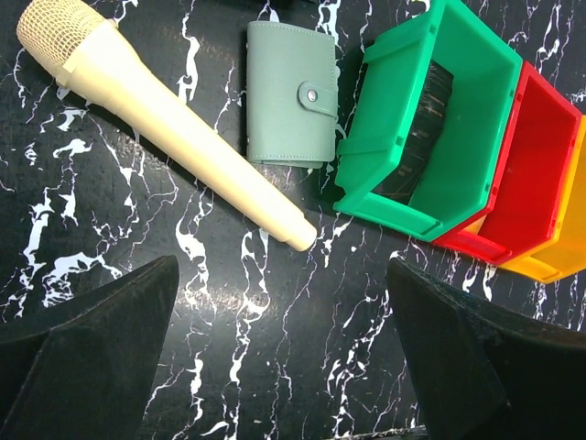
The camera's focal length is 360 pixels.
Operator: Distance from camera to the spot at (553, 269) minus distance to the spot at (159, 69): what is it in metres? Answer in JSON.
Robot: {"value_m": 0.194}
Operator: Determine whether the spot at (252, 276) is positioned farther from the camera than the spot at (126, 269). Answer in JSON.
Robot: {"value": true}
Operator: Can you tell how far the spot at (581, 251) is from the camera in metres? Answer in JSON.
Robot: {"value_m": 0.439}
Operator: In this image, which is closer: the spot at (438, 68) or the spot at (192, 410)? Answer in JSON.
Robot: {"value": "spot at (192, 410)"}
Operator: Say how far the spot at (192, 410) is from the spot at (438, 68). Use metres. Answer in JSON.
Robot: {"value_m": 0.382}
